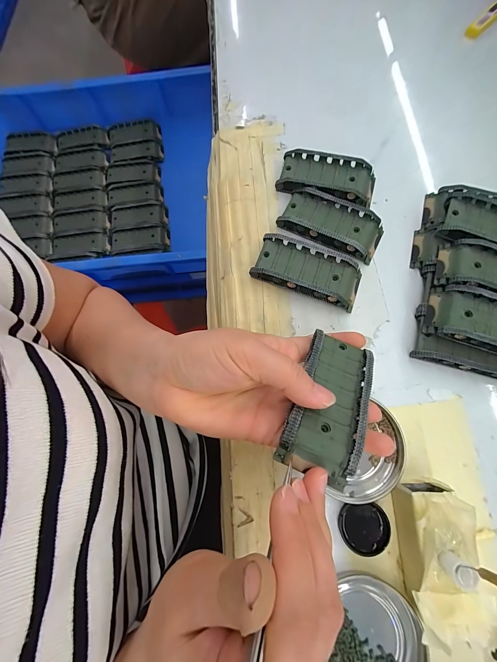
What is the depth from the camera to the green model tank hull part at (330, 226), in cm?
26.5
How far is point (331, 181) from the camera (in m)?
0.271
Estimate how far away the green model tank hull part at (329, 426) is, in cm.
17.5
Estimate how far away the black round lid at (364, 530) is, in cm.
20.2
